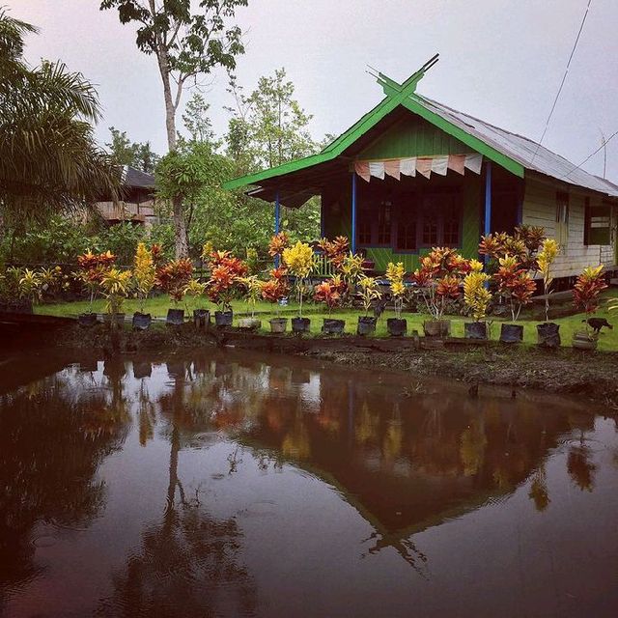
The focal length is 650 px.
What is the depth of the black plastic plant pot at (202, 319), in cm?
1119.5
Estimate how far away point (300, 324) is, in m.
10.492
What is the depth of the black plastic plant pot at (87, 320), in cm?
1136.7
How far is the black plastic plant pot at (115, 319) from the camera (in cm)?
1152.3
